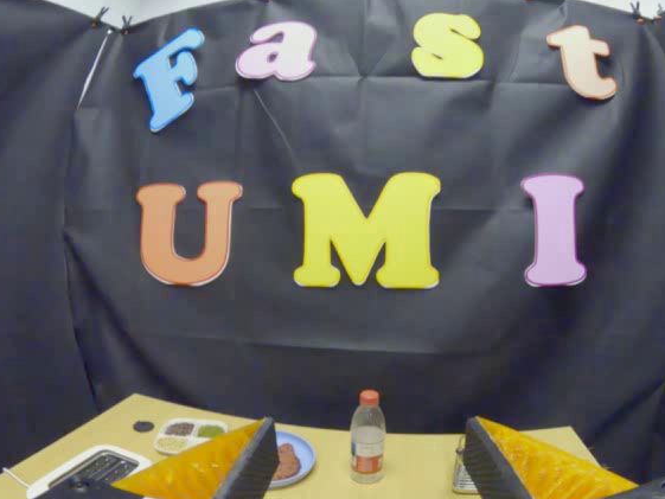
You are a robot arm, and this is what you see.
Q1. What's the range from the camera to the orange cap at (370, 398)? No need to be exact.
A1. approx. 57 centimeters

Q2. Okay, the divided condiment dish at (190, 434) versus the surface at (275, 119): which one's closer to the camera?
A2. the divided condiment dish at (190, 434)

Q3. Range to the surface at (351, 373)? No need to be exact.
A3. approx. 91 centimeters

Q4. What distance is the surface at (475, 11) from the camera at? No need to be exact.
A4. approx. 82 centimeters

Q5. Depth reading at the surface at (256, 301)? No need to be exact.
A5. approx. 96 centimeters

